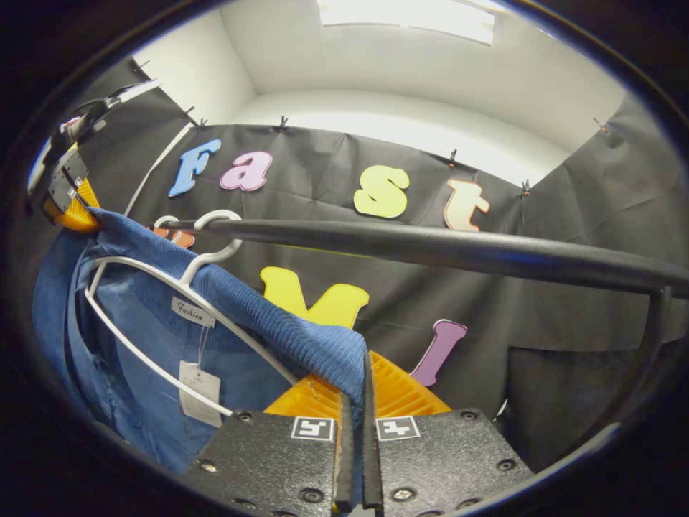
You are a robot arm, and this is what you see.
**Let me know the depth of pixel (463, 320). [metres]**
0.651 metres.

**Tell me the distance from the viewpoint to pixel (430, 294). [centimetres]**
68.2 centimetres.

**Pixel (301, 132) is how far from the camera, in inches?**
36.0 inches.

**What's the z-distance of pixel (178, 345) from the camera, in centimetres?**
15.6 centimetres.

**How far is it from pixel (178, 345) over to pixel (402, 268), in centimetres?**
65.1 centimetres.

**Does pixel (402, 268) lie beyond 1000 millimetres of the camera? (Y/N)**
N.

